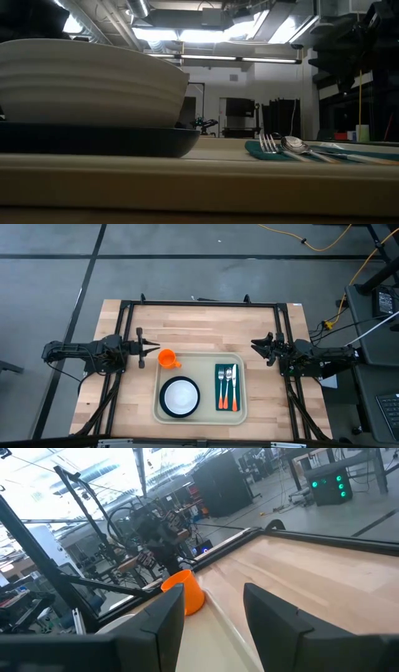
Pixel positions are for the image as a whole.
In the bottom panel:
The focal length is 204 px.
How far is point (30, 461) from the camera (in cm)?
351.5
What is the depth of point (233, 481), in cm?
490.6
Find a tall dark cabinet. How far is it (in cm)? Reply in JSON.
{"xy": [217, 485], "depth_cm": 491.7}
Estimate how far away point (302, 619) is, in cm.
6.6
